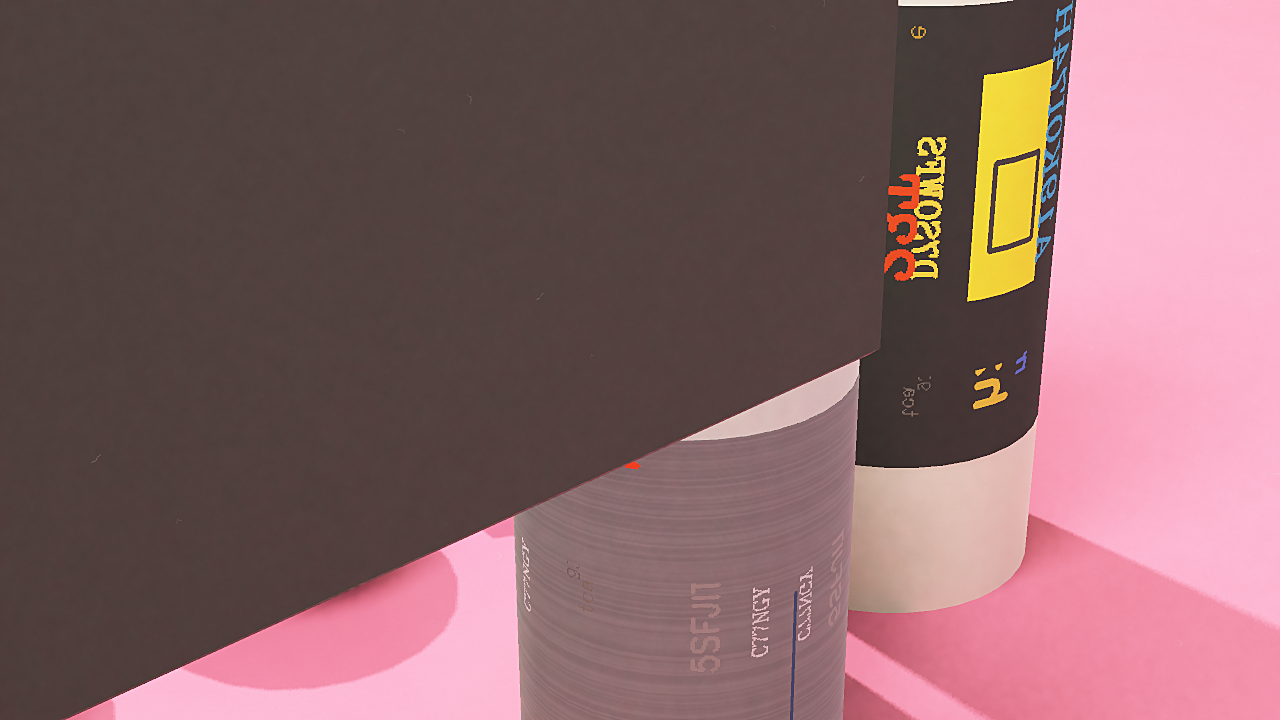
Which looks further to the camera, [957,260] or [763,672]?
[957,260]

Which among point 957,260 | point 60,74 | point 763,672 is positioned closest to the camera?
point 60,74

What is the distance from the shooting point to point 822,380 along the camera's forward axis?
31.0 cm

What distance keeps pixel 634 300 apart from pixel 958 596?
0.838 feet

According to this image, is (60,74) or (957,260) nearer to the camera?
(60,74)

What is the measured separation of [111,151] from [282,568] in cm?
5.3

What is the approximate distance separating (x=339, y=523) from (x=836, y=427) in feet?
0.401

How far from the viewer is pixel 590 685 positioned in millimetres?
329

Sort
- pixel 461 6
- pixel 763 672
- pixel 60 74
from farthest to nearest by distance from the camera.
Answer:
1. pixel 763 672
2. pixel 461 6
3. pixel 60 74

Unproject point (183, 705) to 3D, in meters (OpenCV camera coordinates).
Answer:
(-0.103, 0.078, 0.436)

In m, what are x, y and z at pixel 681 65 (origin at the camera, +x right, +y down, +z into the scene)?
(0.005, -0.035, 0.230)

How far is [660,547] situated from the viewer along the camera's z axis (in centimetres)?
31.2

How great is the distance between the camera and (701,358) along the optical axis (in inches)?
9.83

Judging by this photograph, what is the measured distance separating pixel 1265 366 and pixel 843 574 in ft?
1.002

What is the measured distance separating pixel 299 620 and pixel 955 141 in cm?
19.3

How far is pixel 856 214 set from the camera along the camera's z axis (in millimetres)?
263

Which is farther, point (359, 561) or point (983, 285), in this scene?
point (983, 285)

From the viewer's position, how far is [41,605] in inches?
7.50

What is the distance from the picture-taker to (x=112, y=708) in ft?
1.429

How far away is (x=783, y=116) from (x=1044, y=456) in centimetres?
31.7

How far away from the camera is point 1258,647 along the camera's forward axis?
456mm

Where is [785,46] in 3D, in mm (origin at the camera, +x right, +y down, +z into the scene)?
(18, -39, 242)

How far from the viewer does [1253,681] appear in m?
0.443
